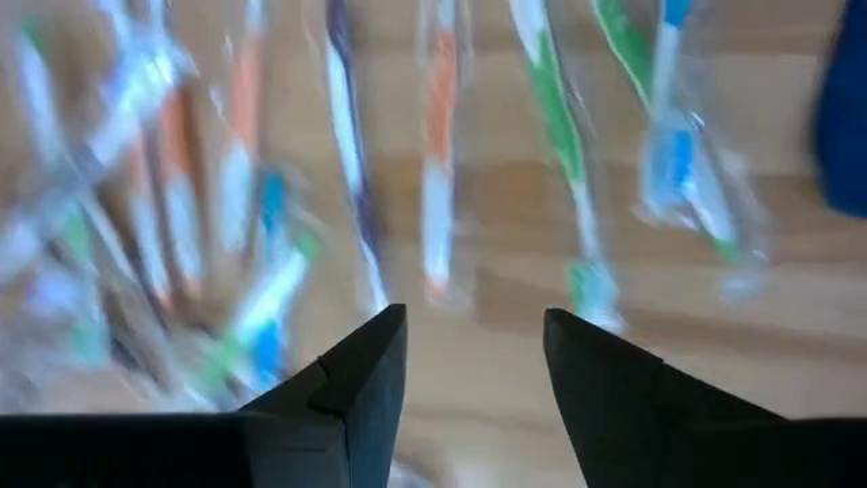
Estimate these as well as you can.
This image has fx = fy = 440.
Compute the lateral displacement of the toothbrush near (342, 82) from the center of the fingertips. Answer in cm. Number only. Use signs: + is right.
-5.5
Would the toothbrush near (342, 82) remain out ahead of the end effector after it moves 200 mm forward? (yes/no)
no
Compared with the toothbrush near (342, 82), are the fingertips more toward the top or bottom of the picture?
bottom
